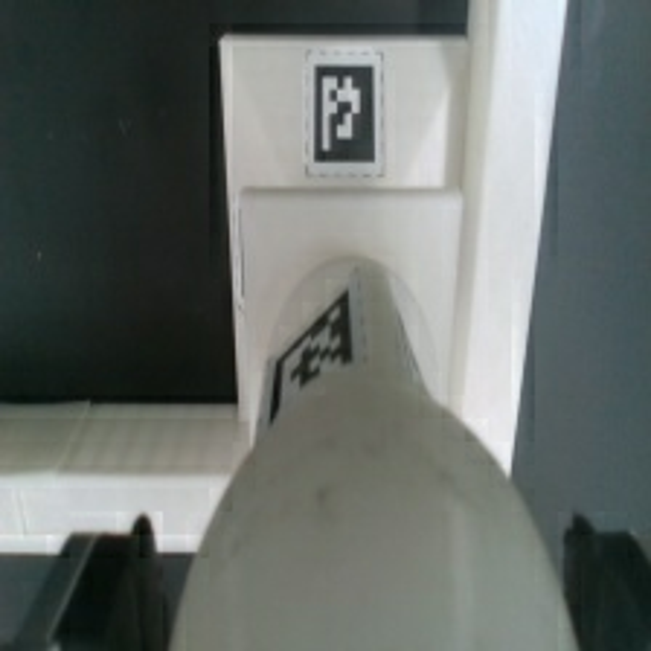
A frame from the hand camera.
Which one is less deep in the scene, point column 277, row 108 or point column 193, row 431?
point column 277, row 108
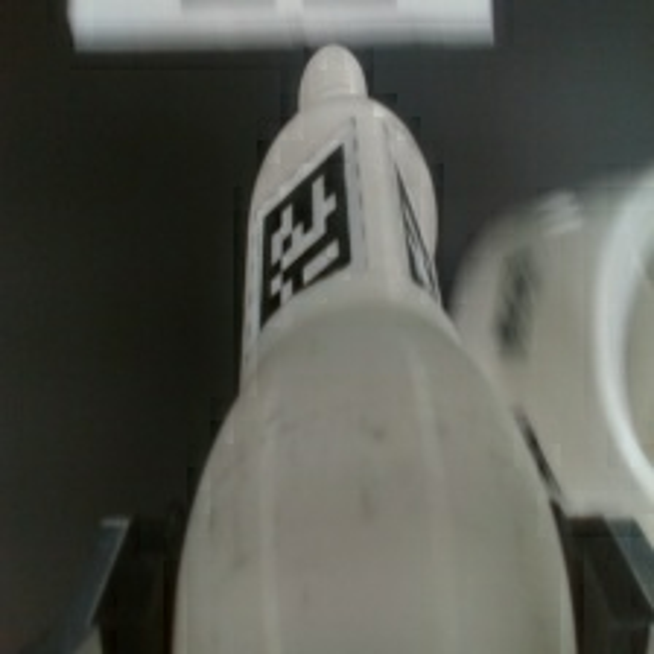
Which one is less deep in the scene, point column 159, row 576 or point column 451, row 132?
point column 159, row 576
